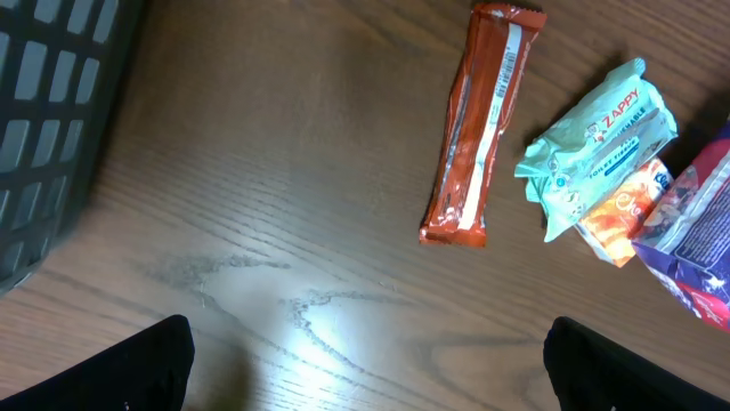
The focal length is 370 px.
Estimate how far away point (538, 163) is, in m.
0.264
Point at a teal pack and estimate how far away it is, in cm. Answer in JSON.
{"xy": [614, 130], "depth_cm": 25.3}
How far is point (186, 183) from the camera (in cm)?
27.3
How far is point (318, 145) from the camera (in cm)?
27.6
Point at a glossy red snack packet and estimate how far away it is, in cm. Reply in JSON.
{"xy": [505, 26], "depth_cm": 25.3}
